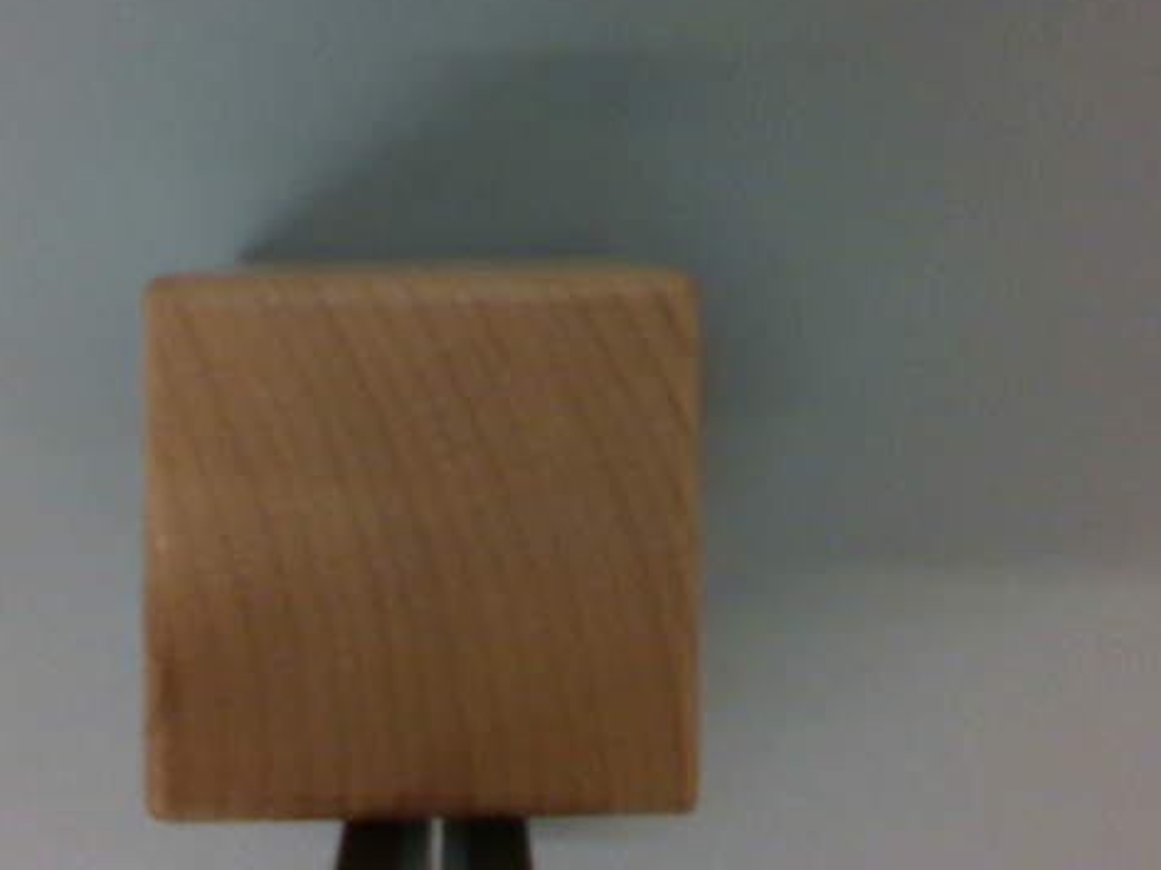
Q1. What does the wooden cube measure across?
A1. 4.3 centimeters.

